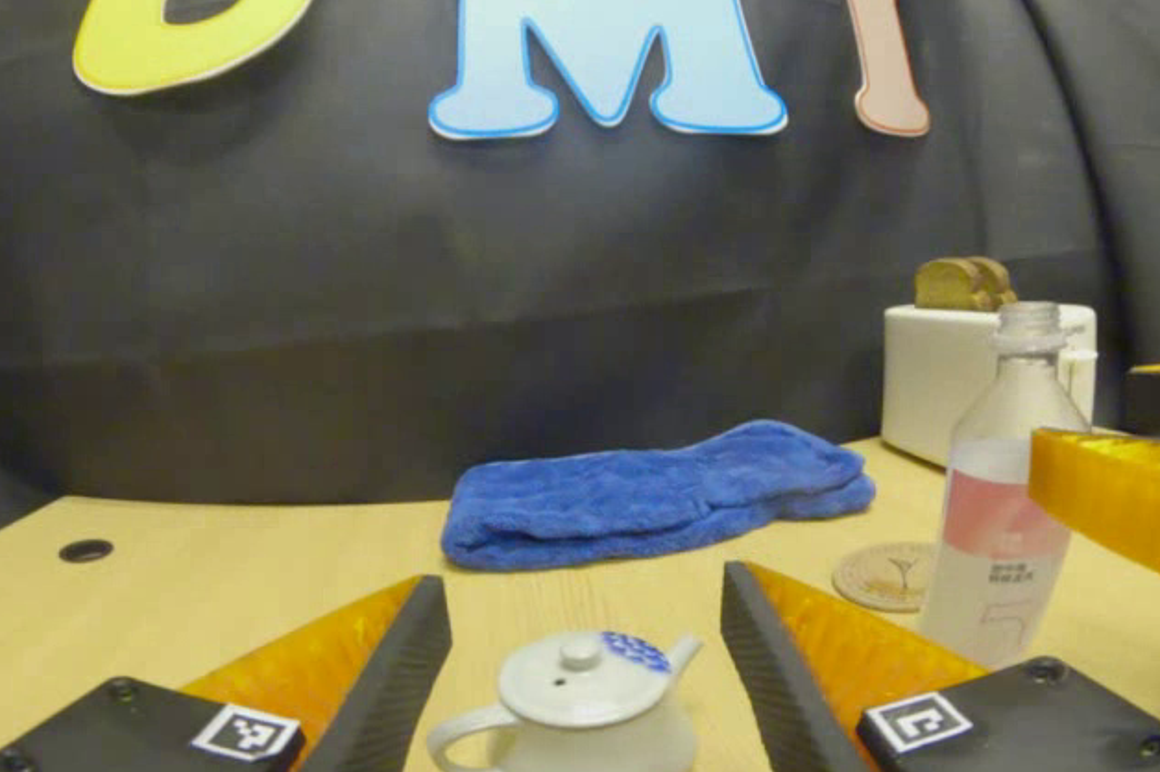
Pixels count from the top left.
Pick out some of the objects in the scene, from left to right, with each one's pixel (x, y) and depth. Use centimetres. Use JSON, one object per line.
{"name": "blue towel", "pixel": [566, 510], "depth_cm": 43.3}
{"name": "round wooden coaster", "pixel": [894, 577], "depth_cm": 30.6}
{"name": "clear plastic bottle", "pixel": [1000, 556], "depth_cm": 15.9}

